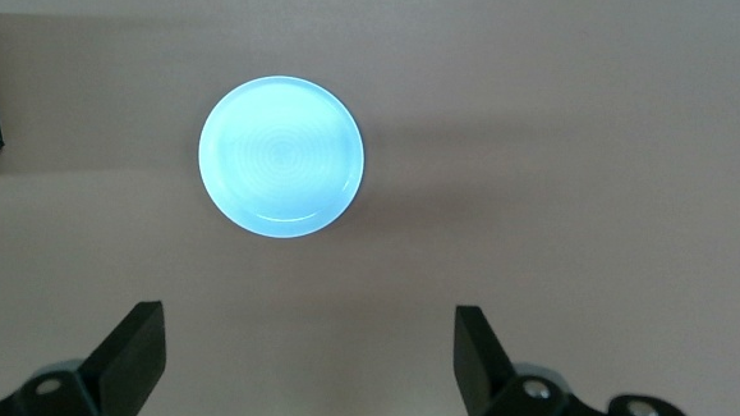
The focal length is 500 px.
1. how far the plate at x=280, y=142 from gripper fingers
16.2 in
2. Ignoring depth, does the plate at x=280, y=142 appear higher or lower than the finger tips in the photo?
higher
